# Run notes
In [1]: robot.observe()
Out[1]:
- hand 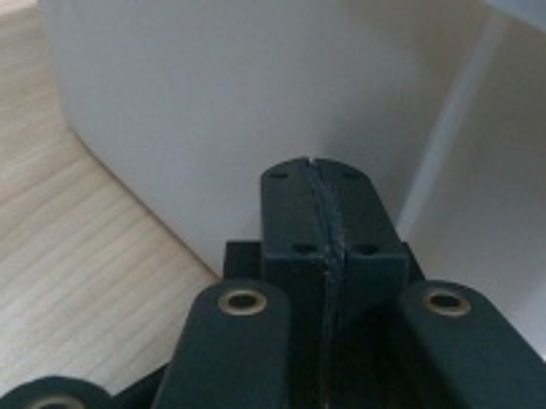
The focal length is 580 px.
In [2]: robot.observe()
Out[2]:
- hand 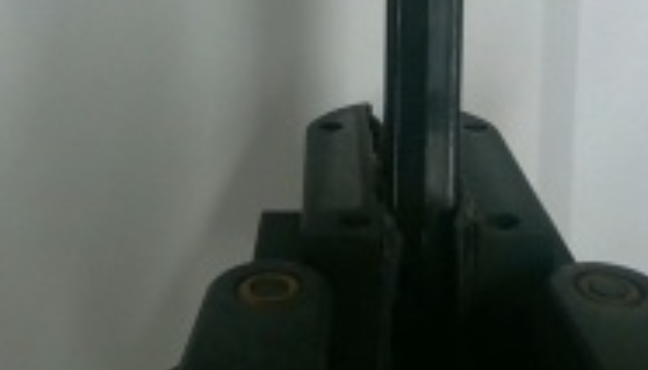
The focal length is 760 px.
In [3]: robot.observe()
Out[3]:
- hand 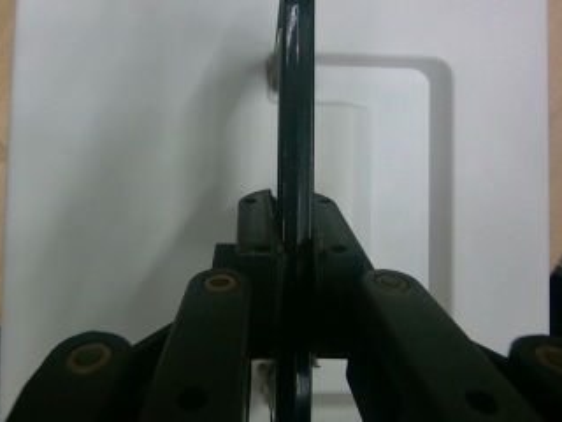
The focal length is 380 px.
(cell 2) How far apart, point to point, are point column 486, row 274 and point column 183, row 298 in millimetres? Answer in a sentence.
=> I'd say 114 mm.
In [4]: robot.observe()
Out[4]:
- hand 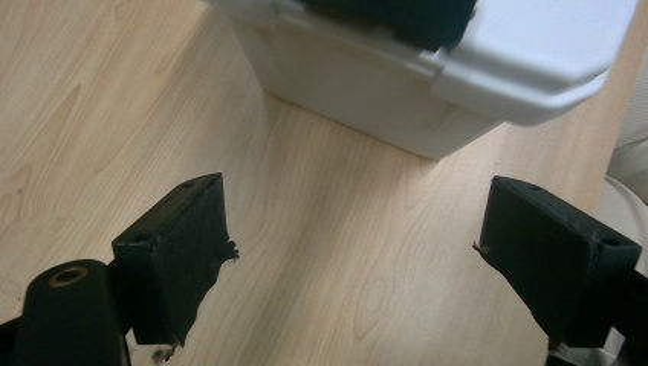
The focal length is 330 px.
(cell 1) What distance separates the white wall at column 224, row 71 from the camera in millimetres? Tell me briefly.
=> Somewhere near 116 mm.
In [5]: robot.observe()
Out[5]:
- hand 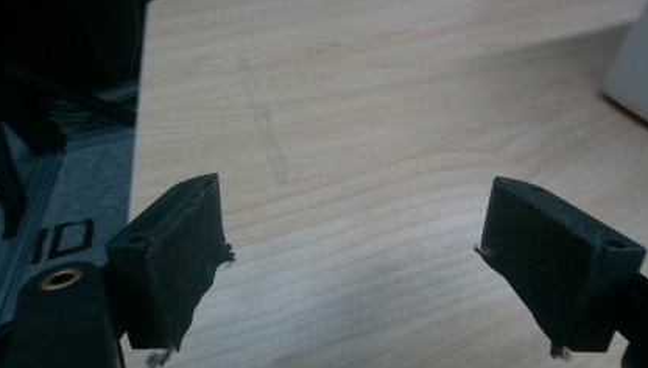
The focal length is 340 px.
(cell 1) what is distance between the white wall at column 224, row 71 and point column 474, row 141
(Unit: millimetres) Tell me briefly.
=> Looks like 53 mm.
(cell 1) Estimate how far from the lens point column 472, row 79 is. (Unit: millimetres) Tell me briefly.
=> 78 mm.
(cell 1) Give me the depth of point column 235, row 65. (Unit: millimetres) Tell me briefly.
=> Approximately 111 mm.
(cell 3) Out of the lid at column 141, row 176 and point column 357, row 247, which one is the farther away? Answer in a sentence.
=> I'd go with the lid at column 141, row 176.
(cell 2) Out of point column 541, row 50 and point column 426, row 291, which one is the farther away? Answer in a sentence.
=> Point column 541, row 50 is the more distant one.
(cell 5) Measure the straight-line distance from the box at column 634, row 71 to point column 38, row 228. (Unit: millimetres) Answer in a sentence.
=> It comes to 1351 mm.
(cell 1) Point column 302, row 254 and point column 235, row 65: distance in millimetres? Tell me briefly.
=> roughly 47 mm
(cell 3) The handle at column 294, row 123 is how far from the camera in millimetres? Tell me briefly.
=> Somewhere near 87 mm.
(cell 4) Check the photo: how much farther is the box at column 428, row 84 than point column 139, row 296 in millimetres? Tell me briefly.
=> Around 74 mm, I think.
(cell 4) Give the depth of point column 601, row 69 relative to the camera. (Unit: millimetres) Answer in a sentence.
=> The camera is 111 mm from point column 601, row 69.
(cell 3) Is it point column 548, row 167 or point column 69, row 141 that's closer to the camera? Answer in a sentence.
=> Pretty sure it's point column 69, row 141.
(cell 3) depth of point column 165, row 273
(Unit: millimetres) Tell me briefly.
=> Roughly 180 mm.
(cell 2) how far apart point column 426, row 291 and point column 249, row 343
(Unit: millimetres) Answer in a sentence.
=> I'd say 26 mm.
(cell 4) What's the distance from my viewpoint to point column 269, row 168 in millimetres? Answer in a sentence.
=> That's 253 mm.
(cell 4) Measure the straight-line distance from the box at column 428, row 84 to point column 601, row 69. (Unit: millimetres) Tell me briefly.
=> Around 58 mm.
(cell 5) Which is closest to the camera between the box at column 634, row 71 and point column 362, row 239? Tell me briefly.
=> Looks like point column 362, row 239.
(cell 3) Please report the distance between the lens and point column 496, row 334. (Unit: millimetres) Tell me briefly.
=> Estimated at 198 mm.
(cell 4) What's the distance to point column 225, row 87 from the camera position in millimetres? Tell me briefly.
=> About 265 mm from the camera.
